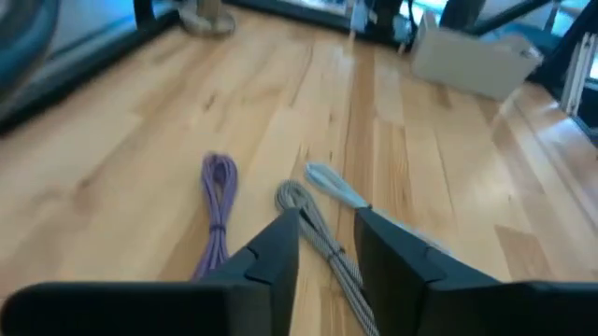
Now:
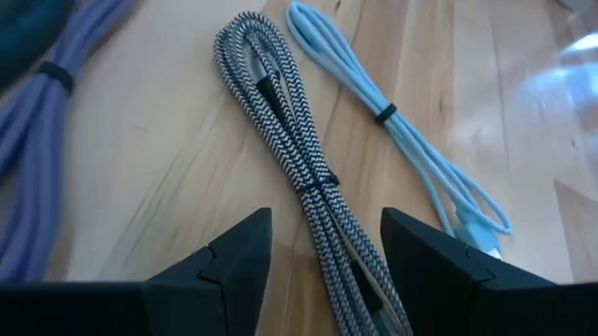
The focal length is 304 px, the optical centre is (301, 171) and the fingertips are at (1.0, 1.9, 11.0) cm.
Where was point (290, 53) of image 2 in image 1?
[312, 196]
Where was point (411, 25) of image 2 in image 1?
[377, 152]
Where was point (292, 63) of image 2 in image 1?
[314, 200]
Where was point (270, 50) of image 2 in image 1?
[303, 197]
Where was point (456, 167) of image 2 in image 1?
[415, 231]
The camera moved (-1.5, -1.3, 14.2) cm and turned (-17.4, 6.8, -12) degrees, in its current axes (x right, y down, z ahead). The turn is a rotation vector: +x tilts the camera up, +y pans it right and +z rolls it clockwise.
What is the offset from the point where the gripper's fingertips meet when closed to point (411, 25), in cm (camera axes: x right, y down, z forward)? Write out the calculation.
Match in image 1: (377, 152)
Lens distortion: small
With the camera's turn undone = (377, 152) rotated by (17.4, -6.8, 12) degrees = (355, 70)
Parallax in x = 355 - 411 = -56 px
Pixels from centre = 355 - 301 = 54 px
Depth = (focal length * move right - pixels from centre * move ahead) / parallax = (304 * (-1.5) - 54 * 14.2) / (-56) = (-456 - 766.8) / (-56) = -1222.8 / (-56) = 21.8 cm
Right of the camera ~ 8.0 cm
Down from the camera ~ -10.6 cm
Offset = (right, down, depth) - fingertips = (8.0, -10.6, 21.8) - (1.0, 1.9, 11.0) = (7.0, -12.5, 10.8) cm
Would the fingertips close on that exact spot? no
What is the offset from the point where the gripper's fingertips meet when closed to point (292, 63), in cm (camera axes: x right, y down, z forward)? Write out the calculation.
Match in image 1: (314, 200)
Lens distortion: small
With the camera's turn undone = (314, 200) rotated by (17.4, -6.8, 12) degrees = (281, 105)
Parallax in y = 105 - 63 = 42 px
Pixels from centre = 105 - 171 = -66 px
Depth = (focal length * move down - pixels from centre * move ahead) / parallax = (304 * (-1.3) - (-66) * 14.2) / 42 = (-395.2 - (-937.2)) / 42 = 542 / 42 = 12.9 cm
Right of the camera = (x - centre x) * depth / focal length = (292 - 301) * 12.9 / 304 = -0.4 cm
Down from the camera = (y - centre y) * depth / focal length = (63 - 171) * 12.9 / 304 = -4.6 cm
Offset = (right, down, depth) - fingertips = (-0.4, -4.6, 12.9) - (1.0, 1.9, 11.0) = (-1.4, -6.5, 1.9) cm
Would the fingertips close on that exact spot? no
